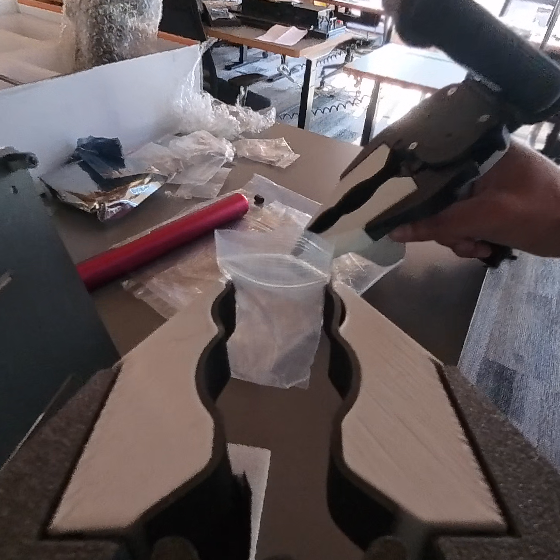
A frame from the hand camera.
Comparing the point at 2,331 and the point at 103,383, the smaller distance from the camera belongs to the point at 103,383.
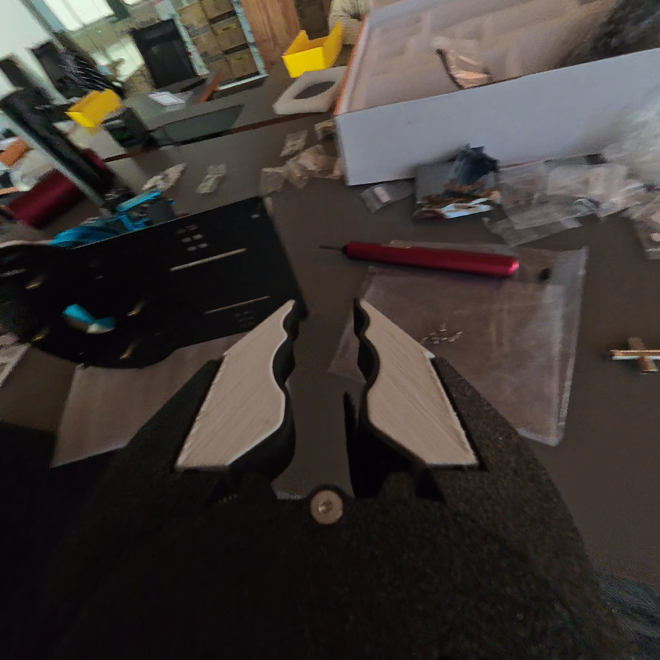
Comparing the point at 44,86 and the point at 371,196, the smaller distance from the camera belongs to the point at 371,196.
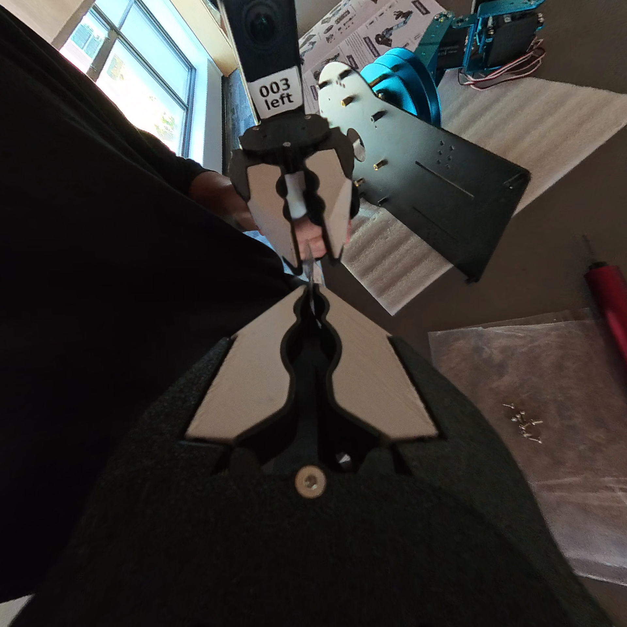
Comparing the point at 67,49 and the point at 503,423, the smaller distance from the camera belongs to the point at 503,423.
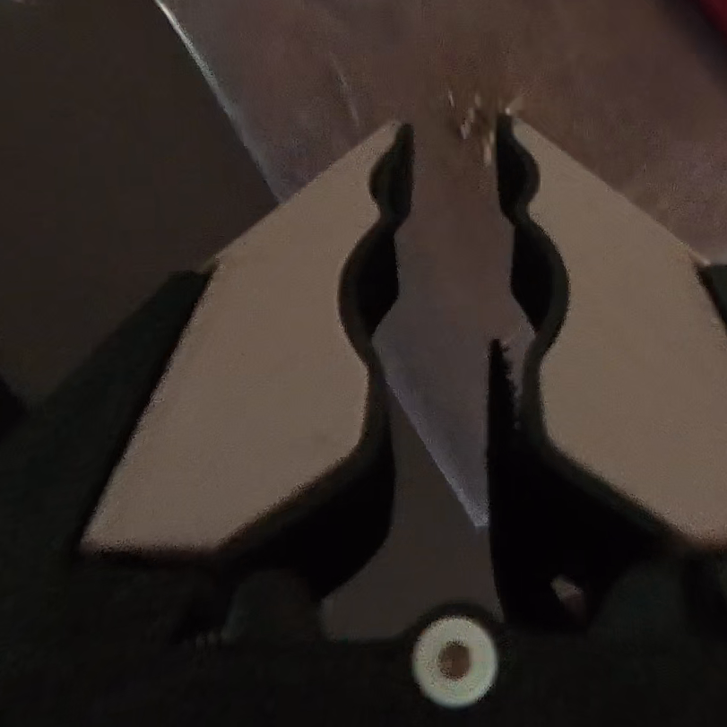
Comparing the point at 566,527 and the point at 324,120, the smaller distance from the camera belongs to the point at 566,527.
